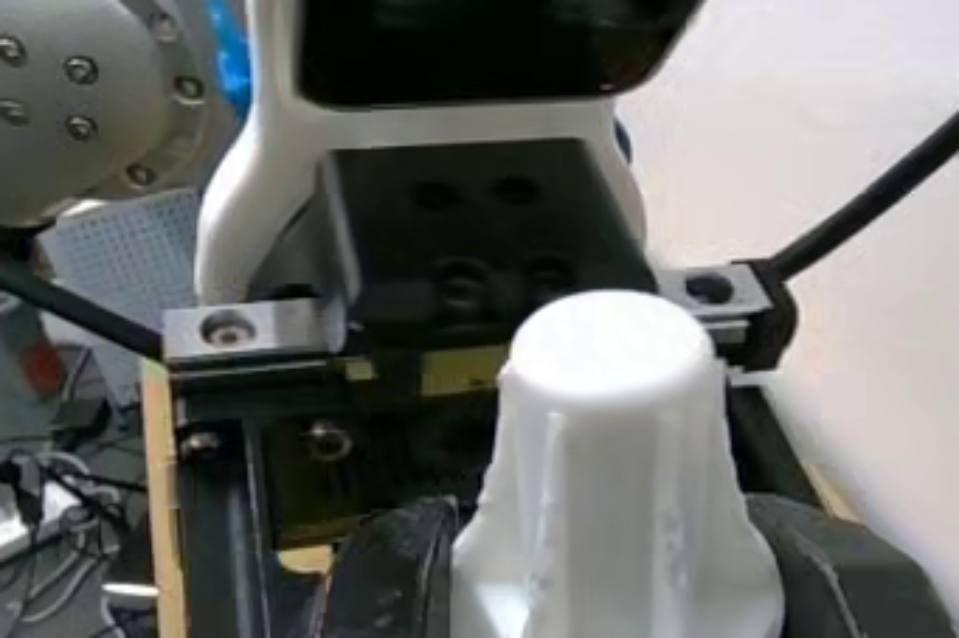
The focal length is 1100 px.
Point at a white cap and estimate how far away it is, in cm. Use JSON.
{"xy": [611, 504], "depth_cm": 7.5}
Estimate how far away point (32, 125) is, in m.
0.21
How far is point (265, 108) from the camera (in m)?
0.14
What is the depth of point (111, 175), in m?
0.22
